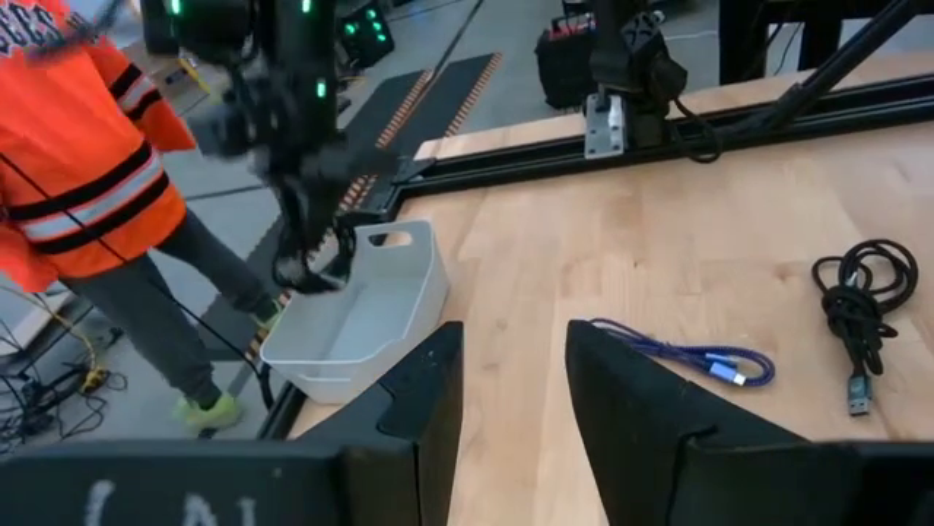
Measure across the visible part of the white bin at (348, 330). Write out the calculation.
Real size ≈ 20.6 cm
Edges: (296, 385), (433, 237)
Size in pixels = √((433 − 296)² + (385 − 237)²) = 202 px
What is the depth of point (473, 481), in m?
0.380
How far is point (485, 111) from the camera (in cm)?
292.0
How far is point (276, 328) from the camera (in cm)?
46.0
